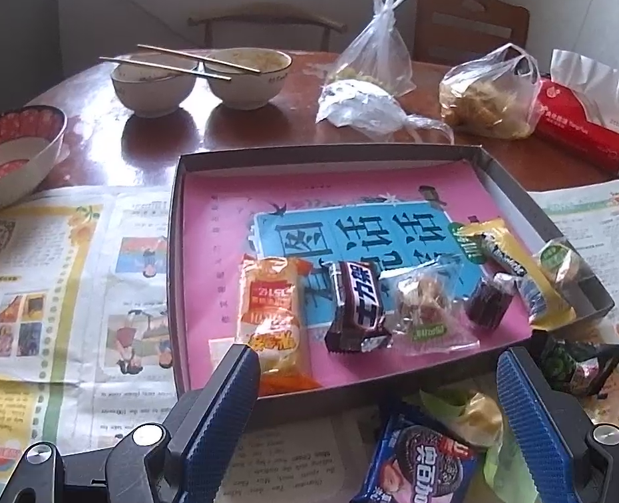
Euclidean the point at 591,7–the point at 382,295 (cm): 118
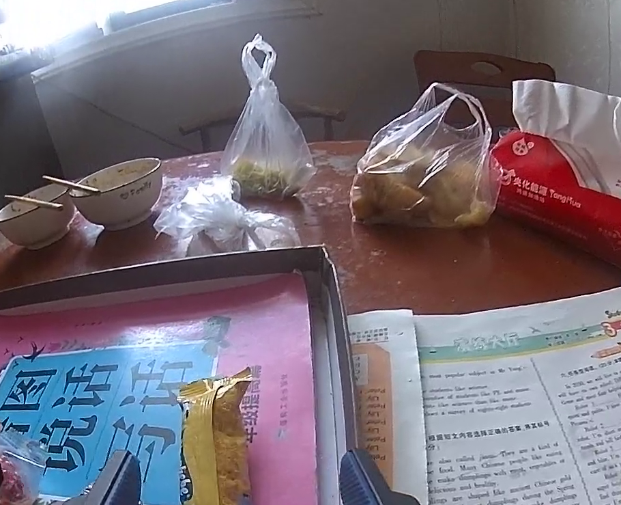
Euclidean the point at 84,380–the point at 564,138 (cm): 45
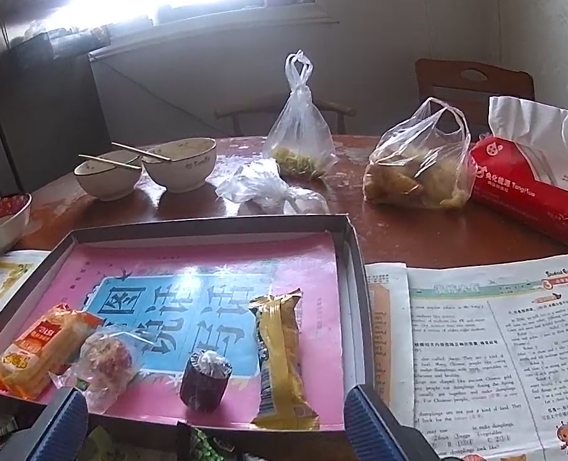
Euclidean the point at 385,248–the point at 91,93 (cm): 129
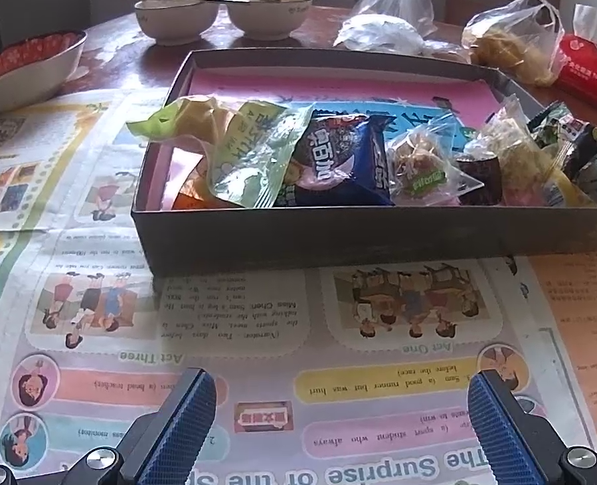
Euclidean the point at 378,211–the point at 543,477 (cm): 13
